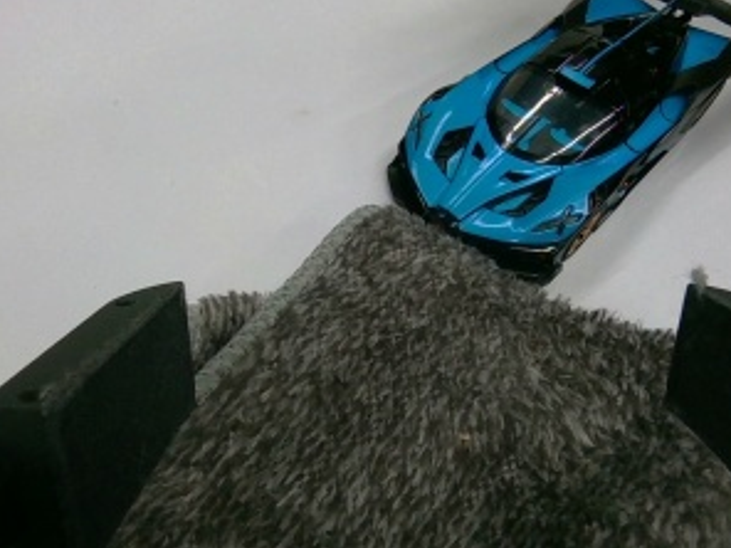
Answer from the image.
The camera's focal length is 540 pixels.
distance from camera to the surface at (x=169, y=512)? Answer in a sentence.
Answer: I'd say 4.6 in.
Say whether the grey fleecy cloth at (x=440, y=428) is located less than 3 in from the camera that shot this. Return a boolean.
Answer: false
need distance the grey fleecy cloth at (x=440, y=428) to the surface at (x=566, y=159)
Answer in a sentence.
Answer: I get 3.6 in.
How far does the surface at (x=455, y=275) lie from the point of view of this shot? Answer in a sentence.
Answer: The depth is 5.6 in.
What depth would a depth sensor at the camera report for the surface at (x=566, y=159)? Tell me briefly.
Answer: Maybe 6.4 in.
